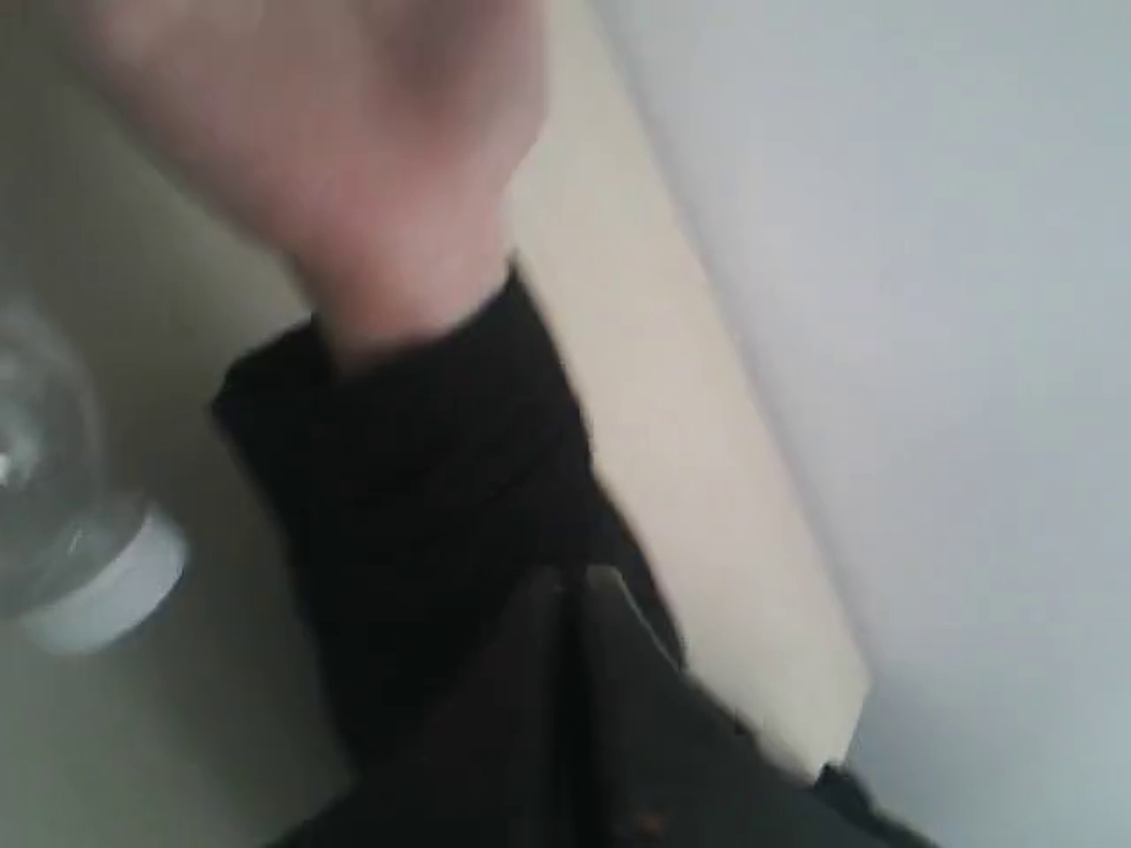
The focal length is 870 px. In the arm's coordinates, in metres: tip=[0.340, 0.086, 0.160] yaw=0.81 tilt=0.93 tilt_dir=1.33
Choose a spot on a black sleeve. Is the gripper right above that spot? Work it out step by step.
Black sleeve: at (425, 495)
Spot straight below the gripper: (30, 521)
Offset right in the image ≈ 0.050 m
Offset up in the image ≈ 0.010 m
Image right, in the arm's axes = (cos(yaw), sin(yaw)) = (cos(0.81), sin(0.81)) = (0.689, 0.724)
Image up, in the arm's axes = (-sin(yaw), cos(yaw)) = (-0.724, 0.689)
Move = offset right × image right + offset up × image up = 0.050 × (0.689, 0.724) + 0.010 × (-0.724, 0.689) = (0.027, 0.043) m
Target = tip + move = (0.340, 0.086) + (0.027, 0.043) = (0.367, 0.129) m
Distance to move = √(0.027² + 0.043²) = 0.051 m
Lined up (within 0.02 m)? 0.051 ≥ 0.02, so no
